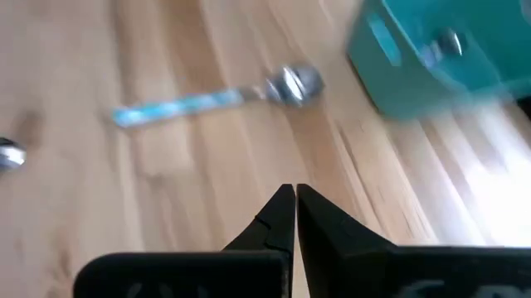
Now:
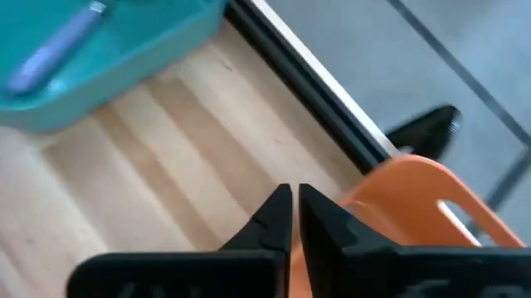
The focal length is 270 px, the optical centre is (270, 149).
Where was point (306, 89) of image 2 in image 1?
out of view
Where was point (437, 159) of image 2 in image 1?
out of view
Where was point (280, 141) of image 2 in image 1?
out of view
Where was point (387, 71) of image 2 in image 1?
hidden
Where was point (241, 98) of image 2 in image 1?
[517, 149]
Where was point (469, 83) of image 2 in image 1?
out of view
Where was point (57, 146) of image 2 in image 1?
[396, 133]
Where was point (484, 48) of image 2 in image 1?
out of view
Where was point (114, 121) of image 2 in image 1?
[431, 131]
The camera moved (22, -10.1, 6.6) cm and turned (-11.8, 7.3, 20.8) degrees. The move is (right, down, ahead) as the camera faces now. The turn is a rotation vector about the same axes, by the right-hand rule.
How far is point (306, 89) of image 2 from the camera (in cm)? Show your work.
Same point in image 1: out of view, so can't triangulate
Depth: about 22.9 cm
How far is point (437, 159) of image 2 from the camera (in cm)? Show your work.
Same point in image 1: out of view, so can't triangulate
Depth: about 20.2 cm
